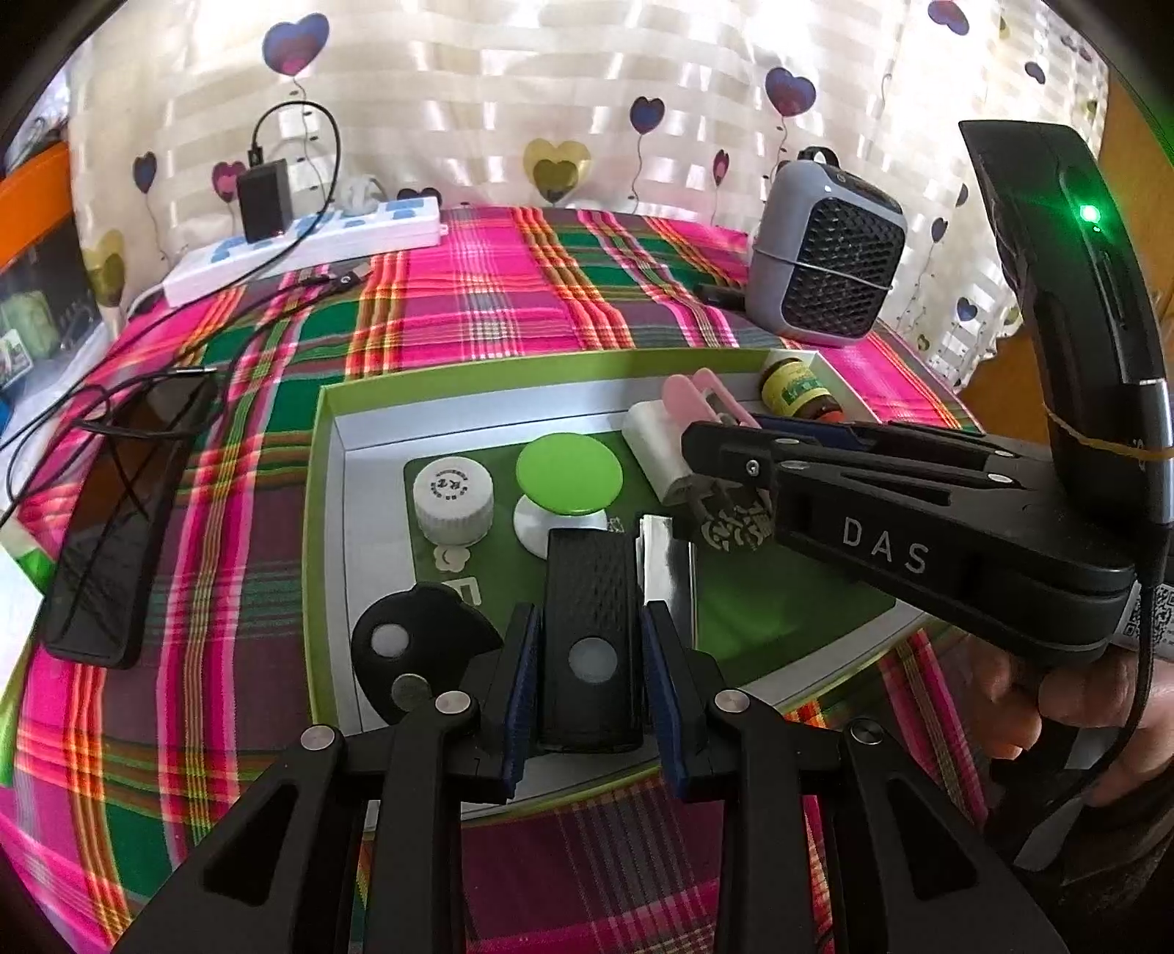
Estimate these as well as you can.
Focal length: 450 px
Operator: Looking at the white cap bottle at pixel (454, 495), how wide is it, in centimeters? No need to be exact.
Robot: around 3 centimeters
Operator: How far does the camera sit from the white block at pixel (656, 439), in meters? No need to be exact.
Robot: around 0.17 meters
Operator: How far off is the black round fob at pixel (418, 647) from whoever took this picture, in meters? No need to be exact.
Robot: around 0.10 meters
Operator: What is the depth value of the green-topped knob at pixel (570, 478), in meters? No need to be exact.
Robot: around 0.14 meters
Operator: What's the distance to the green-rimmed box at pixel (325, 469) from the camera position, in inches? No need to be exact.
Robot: around 5 inches
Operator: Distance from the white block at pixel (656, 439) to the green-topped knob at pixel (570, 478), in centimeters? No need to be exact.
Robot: around 5 centimeters
